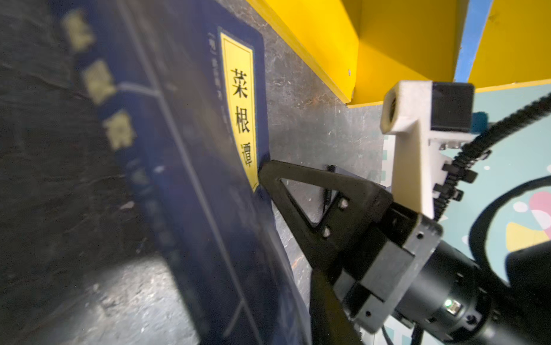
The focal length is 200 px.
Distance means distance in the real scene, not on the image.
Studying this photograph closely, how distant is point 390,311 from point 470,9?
186 millimetres

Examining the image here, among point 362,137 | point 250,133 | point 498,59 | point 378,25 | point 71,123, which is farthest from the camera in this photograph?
point 362,137

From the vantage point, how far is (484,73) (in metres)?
0.22

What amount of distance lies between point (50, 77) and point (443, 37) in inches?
14.27

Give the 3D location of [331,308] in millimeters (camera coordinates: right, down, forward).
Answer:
(19, 44, 69)

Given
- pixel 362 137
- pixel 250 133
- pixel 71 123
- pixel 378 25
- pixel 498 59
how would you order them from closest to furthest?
pixel 71 123, pixel 250 133, pixel 498 59, pixel 378 25, pixel 362 137

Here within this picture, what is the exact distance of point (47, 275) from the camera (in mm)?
81

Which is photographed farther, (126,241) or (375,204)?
(375,204)

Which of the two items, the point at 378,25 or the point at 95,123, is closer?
the point at 95,123

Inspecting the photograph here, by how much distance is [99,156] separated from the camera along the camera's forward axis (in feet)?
0.29

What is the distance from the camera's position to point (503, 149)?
445 millimetres

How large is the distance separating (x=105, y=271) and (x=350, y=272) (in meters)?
0.12

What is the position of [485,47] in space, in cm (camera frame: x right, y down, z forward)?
(24.4, -13.5, 21.8)

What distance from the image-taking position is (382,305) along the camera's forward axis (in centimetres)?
10.1

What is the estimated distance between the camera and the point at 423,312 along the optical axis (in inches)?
4.64

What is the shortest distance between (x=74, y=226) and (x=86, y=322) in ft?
0.13

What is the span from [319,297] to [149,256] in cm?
8.9

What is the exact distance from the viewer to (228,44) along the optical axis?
13.0cm

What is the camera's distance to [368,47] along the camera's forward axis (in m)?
0.30

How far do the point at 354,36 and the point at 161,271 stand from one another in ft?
1.16

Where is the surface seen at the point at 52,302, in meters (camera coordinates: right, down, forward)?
(-0.087, 0.047, 0.082)

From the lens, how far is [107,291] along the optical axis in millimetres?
95
